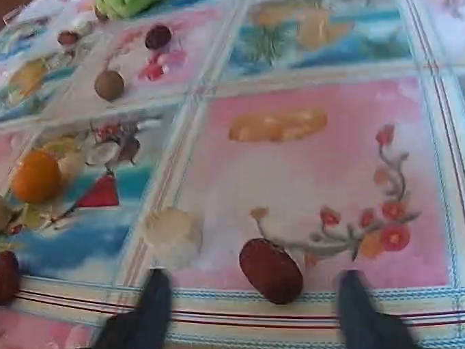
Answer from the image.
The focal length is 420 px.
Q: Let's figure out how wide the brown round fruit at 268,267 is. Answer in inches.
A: 0.7 inches
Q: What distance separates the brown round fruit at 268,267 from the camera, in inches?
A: 5.9 inches
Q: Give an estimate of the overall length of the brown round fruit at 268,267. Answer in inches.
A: 1.1 inches
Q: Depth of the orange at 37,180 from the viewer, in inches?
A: 8.6 inches
